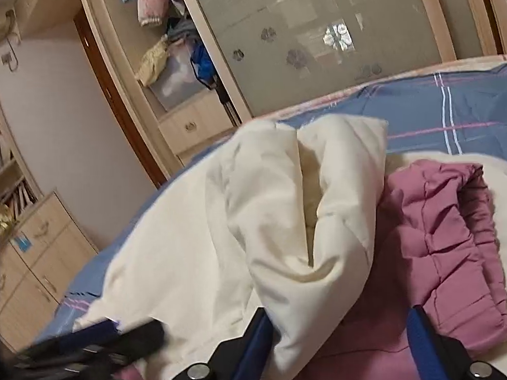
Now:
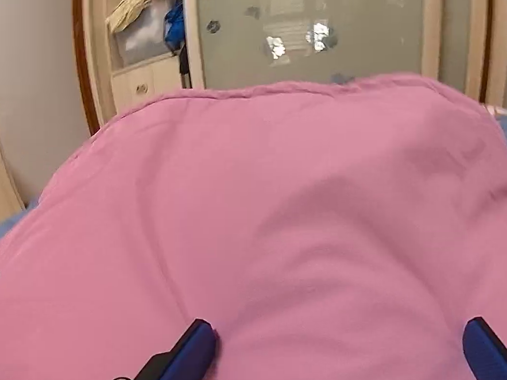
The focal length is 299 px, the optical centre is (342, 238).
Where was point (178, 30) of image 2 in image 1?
[207, 67]
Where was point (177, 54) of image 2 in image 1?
[213, 88]
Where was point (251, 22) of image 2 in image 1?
[271, 42]
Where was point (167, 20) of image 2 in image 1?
[193, 61]
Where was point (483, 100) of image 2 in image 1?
[500, 51]
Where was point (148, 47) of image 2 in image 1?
[184, 89]
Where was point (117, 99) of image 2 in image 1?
[170, 141]
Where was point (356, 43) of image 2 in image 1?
[370, 32]
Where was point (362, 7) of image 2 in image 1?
out of view
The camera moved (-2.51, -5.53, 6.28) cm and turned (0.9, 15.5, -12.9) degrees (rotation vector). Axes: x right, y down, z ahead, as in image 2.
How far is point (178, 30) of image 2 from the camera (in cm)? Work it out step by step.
Match in image 1: (207, 67)
Lens distortion: too large to triangulate
Depth ≈ 78.6 cm
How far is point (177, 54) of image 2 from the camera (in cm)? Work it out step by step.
Match in image 1: (213, 88)
Lens distortion: too large to triangulate
Depth ≈ 87.5 cm
